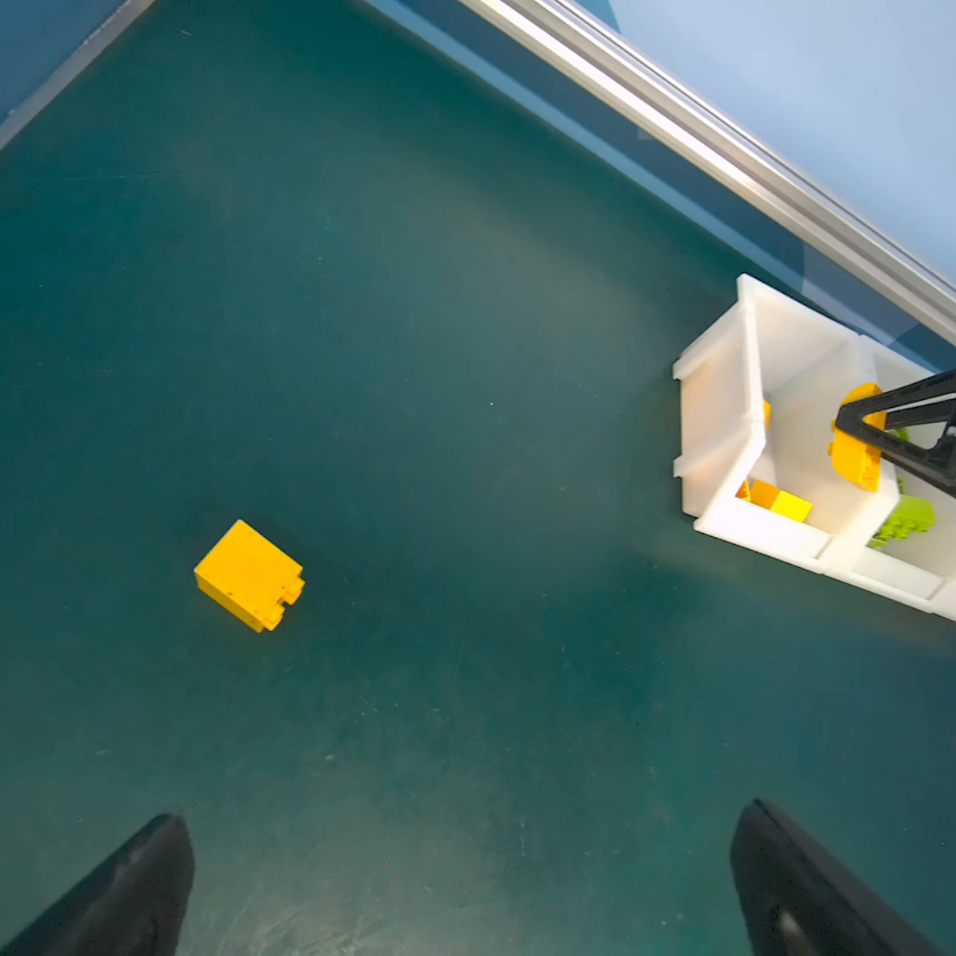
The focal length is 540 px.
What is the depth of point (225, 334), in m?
0.317
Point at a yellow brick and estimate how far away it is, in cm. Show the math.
Pixel: (245, 572)
Endpoints: (212, 548), (286, 605)
Span in the image = √((286 − 212)² + (605 − 548)²) = 93 px
Physical span ≈ 4.2 cm
Depth = focal length × physical span ÷ span in the image = 540 × 4.2 ÷ 93 = 24.4 cm
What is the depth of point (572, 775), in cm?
30.7
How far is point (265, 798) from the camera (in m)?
0.253
